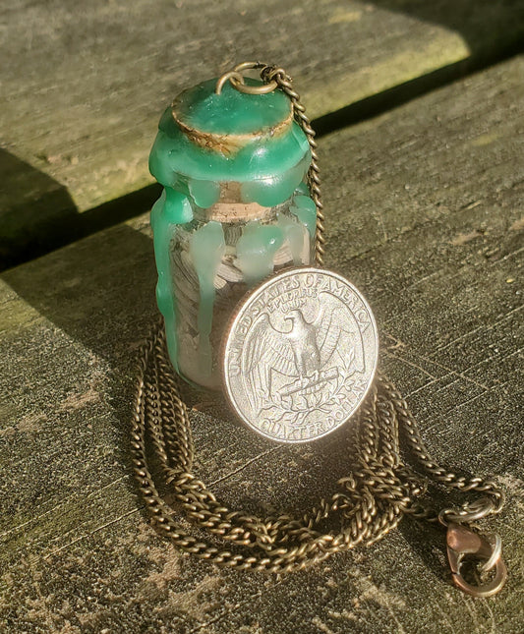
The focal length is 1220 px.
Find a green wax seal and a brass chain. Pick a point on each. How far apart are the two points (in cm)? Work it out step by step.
Green wax seal: at (230, 144), depth ≈ 16.3 cm
Brass chain: at (285, 532), depth ≈ 17.1 cm
Difference across the image ≈ 5.4 cm
Depth difference = 17.1 − 16.3 = 0.8 cm
Total distance = √(difference across the image² + depth difference²) = √(5.4² + 0.8²) = 5.5 cm
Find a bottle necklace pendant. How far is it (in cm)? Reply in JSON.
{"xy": [273, 337], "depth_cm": 17.3}
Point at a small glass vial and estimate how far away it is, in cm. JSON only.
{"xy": [223, 212], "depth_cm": 17.1}
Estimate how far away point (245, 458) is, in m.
0.180
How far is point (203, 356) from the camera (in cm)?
18.2
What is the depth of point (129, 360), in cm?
19.6
